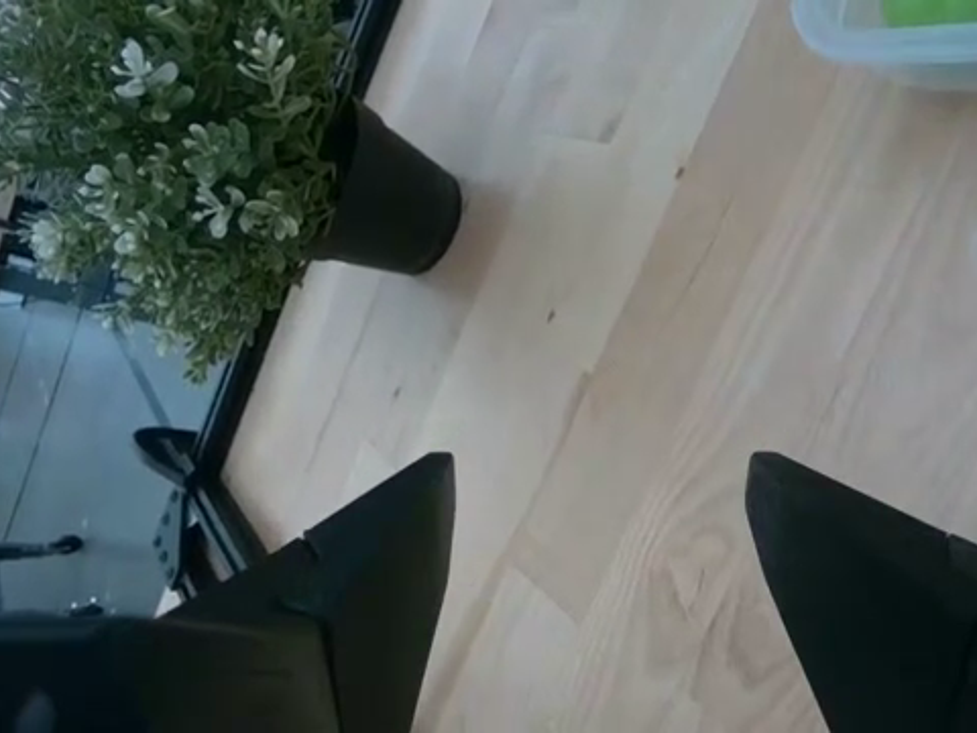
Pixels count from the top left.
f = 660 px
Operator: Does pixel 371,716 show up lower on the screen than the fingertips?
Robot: Yes.
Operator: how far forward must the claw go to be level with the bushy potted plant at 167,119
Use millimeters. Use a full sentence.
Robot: The approach depth from the fingertips to the bushy potted plant at 167,119 is about 154 millimeters.
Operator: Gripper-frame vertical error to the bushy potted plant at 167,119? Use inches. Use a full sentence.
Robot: The up/down move of the end effector in its own frame that lines it up with the bushy potted plant at 167,119 is 2.4 inches up.
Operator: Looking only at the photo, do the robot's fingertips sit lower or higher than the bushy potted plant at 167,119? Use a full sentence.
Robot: In the photo, the robot's fingertips appear lower than the bushy potted plant at 167,119.
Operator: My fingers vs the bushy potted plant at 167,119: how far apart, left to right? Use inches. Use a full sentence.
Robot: To be in line with the bushy potted plant at 167,119, the fingertips should slide 5.8 inches left.
